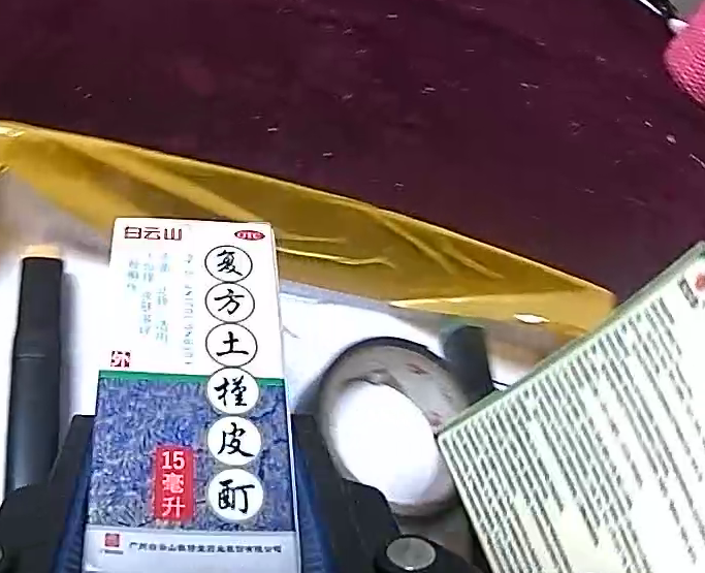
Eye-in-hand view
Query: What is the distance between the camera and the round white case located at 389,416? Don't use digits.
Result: nineteen centimetres
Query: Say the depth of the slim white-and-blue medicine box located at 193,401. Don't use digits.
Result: ten centimetres
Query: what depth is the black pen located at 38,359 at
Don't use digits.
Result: fourteen centimetres
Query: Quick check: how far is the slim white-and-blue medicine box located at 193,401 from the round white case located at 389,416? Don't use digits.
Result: ten centimetres
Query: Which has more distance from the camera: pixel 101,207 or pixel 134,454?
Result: pixel 101,207
